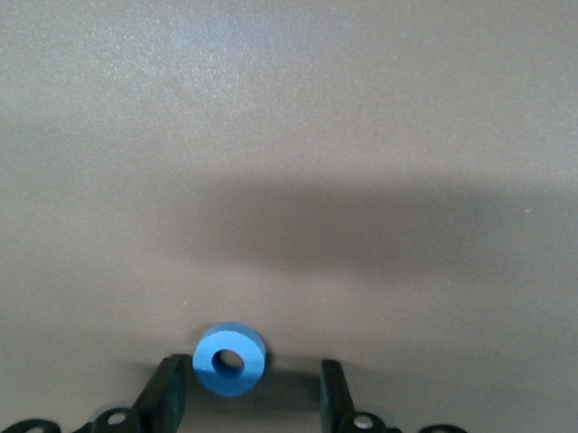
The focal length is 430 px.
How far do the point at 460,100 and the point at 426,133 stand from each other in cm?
1.4

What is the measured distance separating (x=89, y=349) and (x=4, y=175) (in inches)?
2.69

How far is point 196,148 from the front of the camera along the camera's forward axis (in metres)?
0.142

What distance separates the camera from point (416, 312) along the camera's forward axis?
0.148 meters

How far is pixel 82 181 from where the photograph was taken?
14.5 cm

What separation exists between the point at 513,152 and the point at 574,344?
0.233 feet

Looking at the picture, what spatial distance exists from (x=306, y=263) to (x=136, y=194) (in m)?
0.062

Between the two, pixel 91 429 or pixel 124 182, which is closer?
pixel 91 429

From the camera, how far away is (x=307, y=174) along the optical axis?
0.465 feet

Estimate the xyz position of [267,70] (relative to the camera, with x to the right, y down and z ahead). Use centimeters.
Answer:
(-0.7, -4.6, 13.7)

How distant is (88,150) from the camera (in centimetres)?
14.3

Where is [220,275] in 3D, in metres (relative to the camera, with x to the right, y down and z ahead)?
(-0.024, 0.020, 0.148)

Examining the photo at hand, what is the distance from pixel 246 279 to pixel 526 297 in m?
0.096

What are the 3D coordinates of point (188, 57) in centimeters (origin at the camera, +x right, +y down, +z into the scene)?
(-3.2, -5.1, 13.7)

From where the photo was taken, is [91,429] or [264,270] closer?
[91,429]

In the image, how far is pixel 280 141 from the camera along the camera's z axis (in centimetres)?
14.0

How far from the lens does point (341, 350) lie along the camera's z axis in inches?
5.95

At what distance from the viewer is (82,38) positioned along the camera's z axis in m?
0.137

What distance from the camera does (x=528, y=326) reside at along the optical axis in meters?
0.147

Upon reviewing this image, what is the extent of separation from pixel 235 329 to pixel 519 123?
11.4 cm
